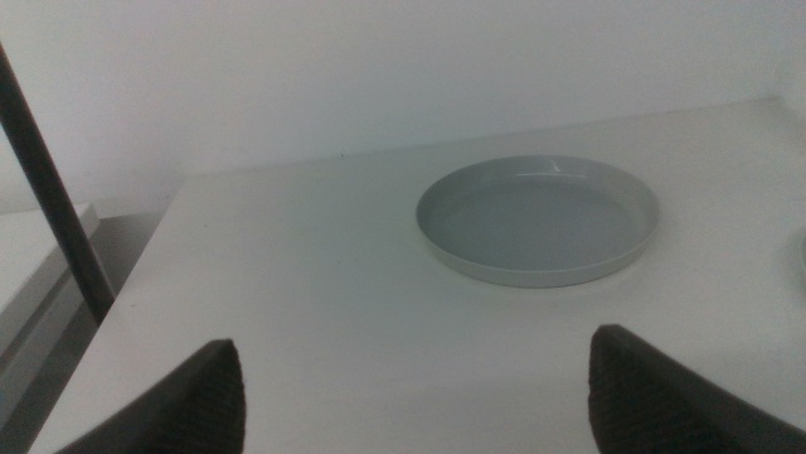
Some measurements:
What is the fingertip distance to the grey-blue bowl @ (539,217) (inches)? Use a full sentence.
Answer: The separation between the fingertips and the grey-blue bowl measures 14.8 inches.
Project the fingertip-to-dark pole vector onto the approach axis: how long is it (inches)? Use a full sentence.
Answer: The approach depth from the fingertips to the dark pole is about 10.8 inches.
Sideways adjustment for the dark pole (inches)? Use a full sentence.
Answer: The left-right offset of the dark pole with respect to the end effector is 9.5 inches to the left.
